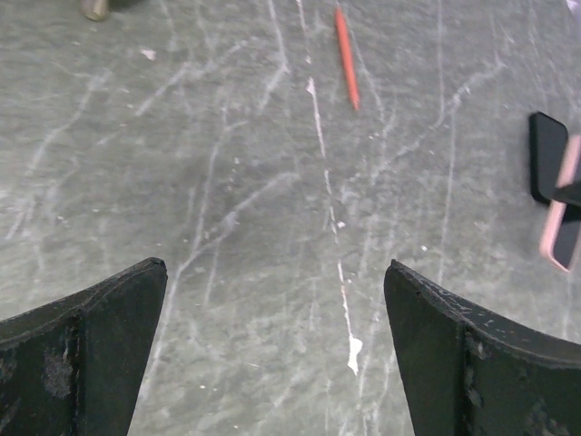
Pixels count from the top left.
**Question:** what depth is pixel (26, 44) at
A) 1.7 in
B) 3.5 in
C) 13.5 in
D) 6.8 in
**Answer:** C

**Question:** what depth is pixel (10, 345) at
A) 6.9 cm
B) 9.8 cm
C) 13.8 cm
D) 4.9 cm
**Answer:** A

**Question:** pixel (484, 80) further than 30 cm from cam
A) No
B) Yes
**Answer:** B

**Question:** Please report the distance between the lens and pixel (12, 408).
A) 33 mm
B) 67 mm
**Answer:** B

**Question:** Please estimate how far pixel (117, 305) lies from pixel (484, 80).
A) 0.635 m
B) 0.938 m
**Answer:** A

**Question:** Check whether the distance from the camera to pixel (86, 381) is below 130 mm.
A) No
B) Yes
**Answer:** B

